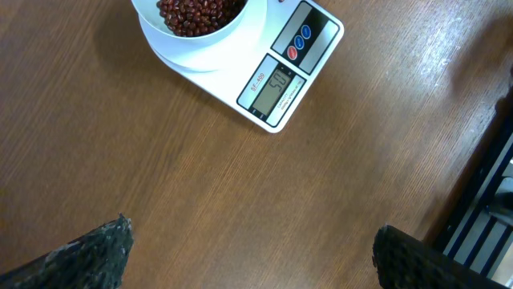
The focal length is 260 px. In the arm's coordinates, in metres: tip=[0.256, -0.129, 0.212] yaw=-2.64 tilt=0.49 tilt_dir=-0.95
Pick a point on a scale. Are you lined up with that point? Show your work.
Scale: pixel (257, 69)
Spot straight below the gripper: (267, 178)
Offset right in the image ≈ -0.011 m
Offset up in the image ≈ 0.126 m
Image right, in the arm's axes = (cos(yaw), sin(yaw)) = (cos(-2.64), sin(-2.64)) = (-0.877, -0.481)
Image up, in the arm's axes = (-sin(yaw), cos(yaw)) = (0.481, -0.877)
Move = offset right · image right + offset up · image up = -0.011 · (-0.877, -0.481) + 0.126 · (0.481, -0.877) = (0.070, -0.105) m
Target = tip + move = (0.256, -0.129) + (0.070, -0.105) = (0.326, -0.234) m
Distance to move = √(0.070² + (-0.105)²) = 0.126 m
Lined up (within 0.02 m)? 0.126 ≥ 0.02, so no
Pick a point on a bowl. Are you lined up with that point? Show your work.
Bowl: pixel (148, 11)
Spot straight below the gripper: (267, 178)
Offset right in the image ≈ -0.113 m
Offset up in the image ≈ 0.166 m
Image right, in the arm's axes = (cos(yaw), sin(yaw)) = (cos(-2.64), sin(-2.64)) = (-0.877, -0.481)
Image up, in the arm's axes = (-sin(yaw), cos(yaw)) = (0.481, -0.877)
Move = offset right · image right + offset up · image up = -0.113 · (-0.877, -0.481) + 0.166 · (0.481, -0.877) = (0.179, -0.091) m
Target = tip + move = (0.256, -0.129) + (0.179, -0.091) = (0.435, -0.220) m
Distance to move = √(0.179² + (-0.091)²) = 0.201 m
Lined up (within 0.02 m)? 0.201 ≥ 0.02, so no
